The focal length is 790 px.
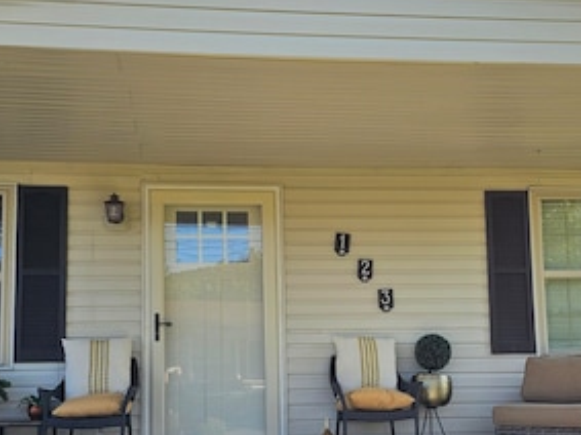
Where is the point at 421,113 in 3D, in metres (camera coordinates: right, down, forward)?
(0.79, -0.61, 4.76)

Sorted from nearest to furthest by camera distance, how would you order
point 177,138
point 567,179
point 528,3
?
point 528,3
point 177,138
point 567,179

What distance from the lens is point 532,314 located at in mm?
5890

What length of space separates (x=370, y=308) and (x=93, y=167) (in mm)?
2257

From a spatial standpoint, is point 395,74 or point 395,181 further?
point 395,181

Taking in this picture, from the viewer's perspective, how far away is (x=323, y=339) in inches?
224

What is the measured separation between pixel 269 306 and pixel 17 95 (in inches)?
91.3

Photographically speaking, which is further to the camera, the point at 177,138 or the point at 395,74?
the point at 177,138

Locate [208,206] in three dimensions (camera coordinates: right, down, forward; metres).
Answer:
(-0.60, -0.08, 5.82)

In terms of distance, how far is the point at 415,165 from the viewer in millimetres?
5969

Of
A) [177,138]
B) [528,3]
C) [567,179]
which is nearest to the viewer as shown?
[528,3]

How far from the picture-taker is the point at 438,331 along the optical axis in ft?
19.0

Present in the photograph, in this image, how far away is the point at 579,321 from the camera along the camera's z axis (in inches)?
236

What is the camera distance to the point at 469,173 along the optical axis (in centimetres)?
605

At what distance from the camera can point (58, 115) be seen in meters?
4.66

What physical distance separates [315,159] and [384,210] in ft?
2.23

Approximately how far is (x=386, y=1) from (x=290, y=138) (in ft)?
5.16

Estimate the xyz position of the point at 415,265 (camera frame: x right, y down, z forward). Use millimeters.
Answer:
(939, 368, 5877)

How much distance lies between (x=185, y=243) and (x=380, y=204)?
148 cm

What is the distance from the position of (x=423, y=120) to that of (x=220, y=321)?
6.72ft

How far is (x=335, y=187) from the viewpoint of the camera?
19.3 ft

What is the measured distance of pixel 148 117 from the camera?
15.5 feet

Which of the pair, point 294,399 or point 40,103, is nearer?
point 40,103
